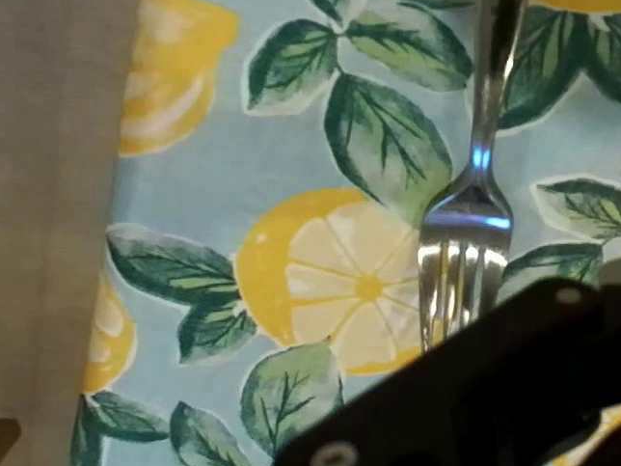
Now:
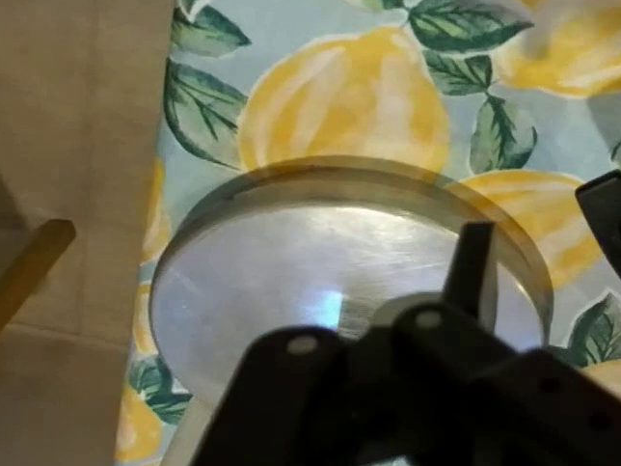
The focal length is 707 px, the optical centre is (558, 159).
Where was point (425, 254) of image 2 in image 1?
out of view
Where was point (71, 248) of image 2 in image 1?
[15, 447]
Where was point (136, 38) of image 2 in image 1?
[87, 247]
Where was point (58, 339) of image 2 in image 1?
out of view
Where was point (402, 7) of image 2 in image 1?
out of view
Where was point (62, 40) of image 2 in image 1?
[14, 252]
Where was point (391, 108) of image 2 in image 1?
out of view
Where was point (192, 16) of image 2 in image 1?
out of view
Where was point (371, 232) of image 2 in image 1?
out of view
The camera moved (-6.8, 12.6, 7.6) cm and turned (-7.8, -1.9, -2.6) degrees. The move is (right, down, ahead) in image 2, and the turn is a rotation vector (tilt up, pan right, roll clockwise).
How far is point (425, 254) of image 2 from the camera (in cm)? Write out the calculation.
Match in image 1: out of view, so can't triangulate
Depth by eye ≈ 24.6 cm
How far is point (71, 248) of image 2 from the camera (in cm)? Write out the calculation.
Match in image 1: (15, 447)
Lens distortion: small
Corrected for the turn = (15, 447) rotated by (7.8, 1.9, 2.6) degrees = (63, 312)
Parallax in y = 312 − 248 = 64 px
Pixels from centre = 312 − 159 = 153 px
Depth = (focal length × move down − pixels from centre × move ahead) ÷ parallax = (707 × 12.6 − 153 × 7.6) ÷ 64 = (8908.2 − 1162.8) ÷ 64 = 7745.4 ÷ 64 = 121.0 cm
